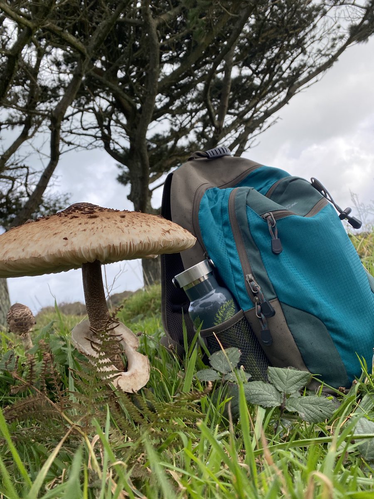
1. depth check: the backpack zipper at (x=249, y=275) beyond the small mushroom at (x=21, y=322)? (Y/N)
N.
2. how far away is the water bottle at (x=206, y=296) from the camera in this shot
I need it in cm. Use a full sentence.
The water bottle at (x=206, y=296) has a depth from the camera of 69.1 cm.
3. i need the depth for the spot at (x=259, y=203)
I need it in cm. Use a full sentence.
The depth of the spot at (x=259, y=203) is 72.2 cm.
